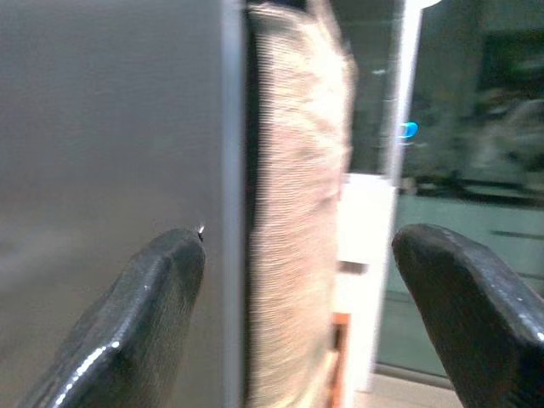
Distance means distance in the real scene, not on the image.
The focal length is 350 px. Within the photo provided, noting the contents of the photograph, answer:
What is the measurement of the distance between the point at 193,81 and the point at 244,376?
0.182m

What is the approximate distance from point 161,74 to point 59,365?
6.64 inches

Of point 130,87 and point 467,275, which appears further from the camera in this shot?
point 130,87

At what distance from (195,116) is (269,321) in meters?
0.130

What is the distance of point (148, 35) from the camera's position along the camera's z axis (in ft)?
0.610

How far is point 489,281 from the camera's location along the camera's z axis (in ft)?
0.210

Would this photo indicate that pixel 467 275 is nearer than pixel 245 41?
Yes

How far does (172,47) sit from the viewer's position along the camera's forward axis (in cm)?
18.3

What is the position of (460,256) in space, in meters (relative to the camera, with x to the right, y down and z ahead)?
(0.038, 0.010, 0.071)

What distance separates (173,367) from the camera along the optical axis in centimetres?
7.6

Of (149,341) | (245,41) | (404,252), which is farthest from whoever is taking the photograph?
(245,41)

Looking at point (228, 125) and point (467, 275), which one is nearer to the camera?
point (467, 275)

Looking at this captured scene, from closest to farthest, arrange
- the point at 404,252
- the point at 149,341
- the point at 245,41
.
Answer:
the point at 149,341, the point at 404,252, the point at 245,41

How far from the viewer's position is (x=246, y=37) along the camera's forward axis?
17.8cm

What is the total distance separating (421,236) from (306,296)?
17.3 cm

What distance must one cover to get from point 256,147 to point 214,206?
4.1 centimetres

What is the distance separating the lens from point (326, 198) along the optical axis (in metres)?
0.265

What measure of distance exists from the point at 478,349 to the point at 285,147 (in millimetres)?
145

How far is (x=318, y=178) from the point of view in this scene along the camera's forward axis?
0.774 feet

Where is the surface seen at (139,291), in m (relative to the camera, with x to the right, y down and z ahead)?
(-0.025, 0.015, 0.064)

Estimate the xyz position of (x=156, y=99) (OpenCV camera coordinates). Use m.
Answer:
(-0.067, -0.061, 0.193)

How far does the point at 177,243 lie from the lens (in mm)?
82

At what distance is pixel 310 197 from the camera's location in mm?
229
